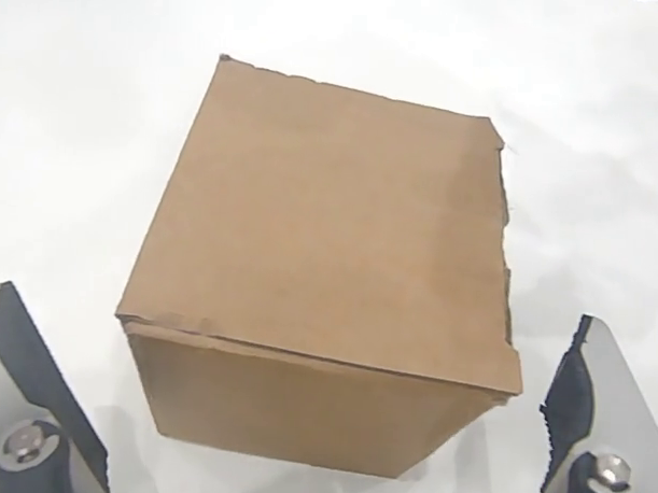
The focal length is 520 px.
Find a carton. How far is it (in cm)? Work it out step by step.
Location: (320, 258)
Edge pixels: (145, 234), (511, 322)
Apparent span = √((511 - 145)² + (322 - 234)²) = 376 px
True span ≈ 7.8 cm
Distance from the camera = focal length · true span / apparent span = 520 · 7.8 / 376 = 10.8 cm
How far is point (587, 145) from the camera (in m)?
0.278
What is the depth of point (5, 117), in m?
0.217
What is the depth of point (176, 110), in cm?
23.6
